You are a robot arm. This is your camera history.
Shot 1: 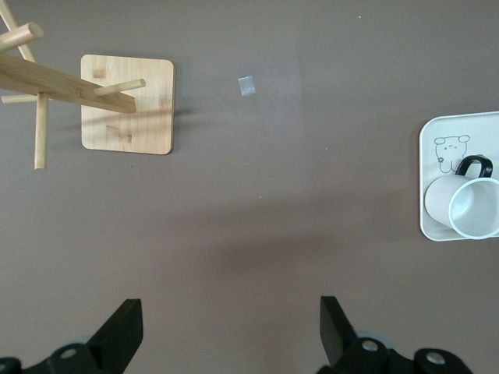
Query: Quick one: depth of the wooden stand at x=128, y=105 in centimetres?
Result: 49.3 cm
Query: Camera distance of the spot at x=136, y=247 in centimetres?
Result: 56.8 cm
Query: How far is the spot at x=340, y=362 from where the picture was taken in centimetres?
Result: 9.6 cm
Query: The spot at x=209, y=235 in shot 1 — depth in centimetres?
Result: 55.9 cm
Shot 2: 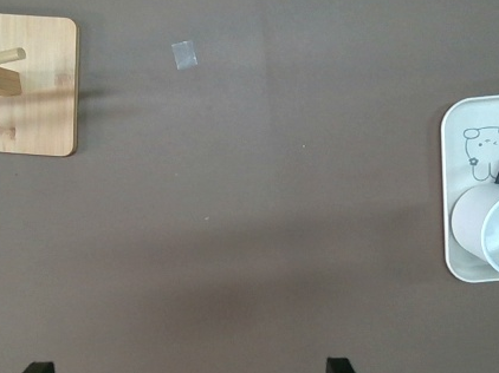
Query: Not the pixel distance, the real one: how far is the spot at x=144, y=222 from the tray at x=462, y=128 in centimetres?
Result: 39.1 cm
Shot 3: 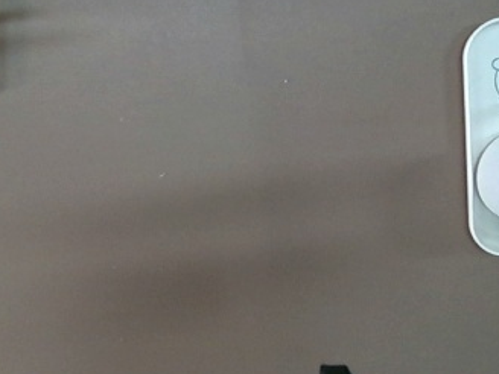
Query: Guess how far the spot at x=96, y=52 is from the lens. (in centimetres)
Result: 52.3 cm
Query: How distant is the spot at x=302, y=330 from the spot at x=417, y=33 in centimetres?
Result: 30.0 cm
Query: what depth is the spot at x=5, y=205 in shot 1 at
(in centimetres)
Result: 56.5 cm
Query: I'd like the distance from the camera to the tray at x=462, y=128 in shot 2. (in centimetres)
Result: 54.8 cm
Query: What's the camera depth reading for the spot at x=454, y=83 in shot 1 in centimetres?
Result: 50.5 cm
